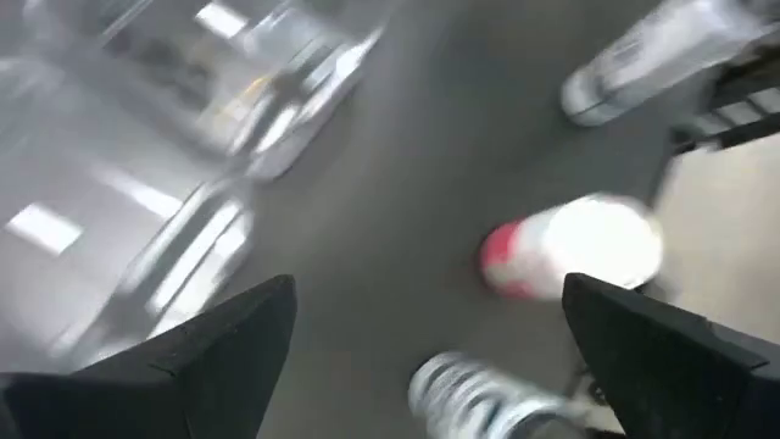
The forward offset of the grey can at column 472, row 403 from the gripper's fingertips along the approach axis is 6.3 centimeters.
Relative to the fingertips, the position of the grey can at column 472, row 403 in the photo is lower.
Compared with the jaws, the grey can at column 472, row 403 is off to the right.
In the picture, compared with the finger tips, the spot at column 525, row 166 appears higher.
